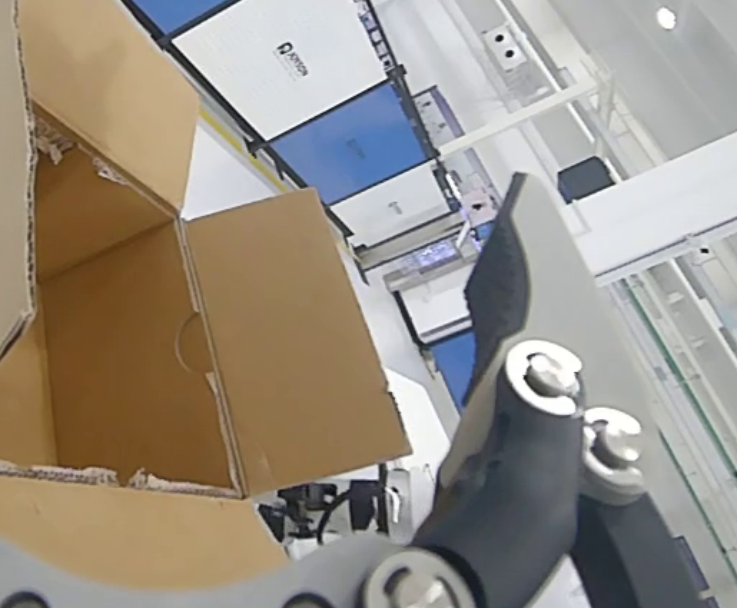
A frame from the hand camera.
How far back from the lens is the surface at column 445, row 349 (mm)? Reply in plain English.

Along the camera's viewing axis, the surface at column 445, row 349 is 6466 mm out.

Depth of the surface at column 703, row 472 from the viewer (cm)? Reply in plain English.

The z-distance from the camera to the surface at column 703, row 472 is 730.7 cm.

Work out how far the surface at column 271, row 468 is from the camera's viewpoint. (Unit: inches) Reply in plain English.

The surface at column 271, row 468 is at a depth of 20.1 in.

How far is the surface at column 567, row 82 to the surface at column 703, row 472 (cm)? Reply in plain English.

A string stretched from the surface at column 567, row 82 to the surface at column 703, row 472 would measure 374.7 cm.

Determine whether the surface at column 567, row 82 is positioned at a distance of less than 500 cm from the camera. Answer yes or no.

No.

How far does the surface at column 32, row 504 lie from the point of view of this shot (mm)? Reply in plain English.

The surface at column 32, row 504 lies at roughly 272 mm from the camera.

